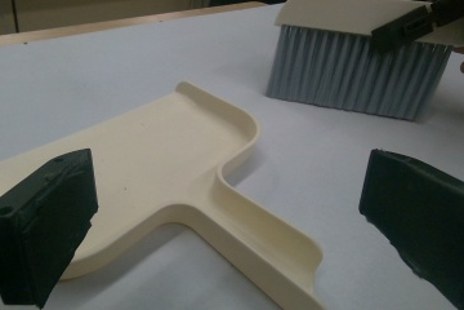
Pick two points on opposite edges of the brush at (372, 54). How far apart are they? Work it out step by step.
Physical span ≈ 14.5 cm
Edge pixels: (279, 41), (445, 65)
Span in the image = √((445 − 279)² + (65 − 41)²) = 168 px
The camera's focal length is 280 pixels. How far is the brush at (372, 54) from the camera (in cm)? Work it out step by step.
Distance = focal length × physical span ÷ span in the image = 280 × 14.5 ÷ 168 = 24.2 cm
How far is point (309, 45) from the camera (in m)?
0.259
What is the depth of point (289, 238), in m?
0.138
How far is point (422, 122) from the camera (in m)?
0.269
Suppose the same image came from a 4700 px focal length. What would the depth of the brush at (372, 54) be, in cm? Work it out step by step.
Distance = focal length × physical span ÷ span in the image = 4700 × 14.5 ÷ 168 = 405.7 cm
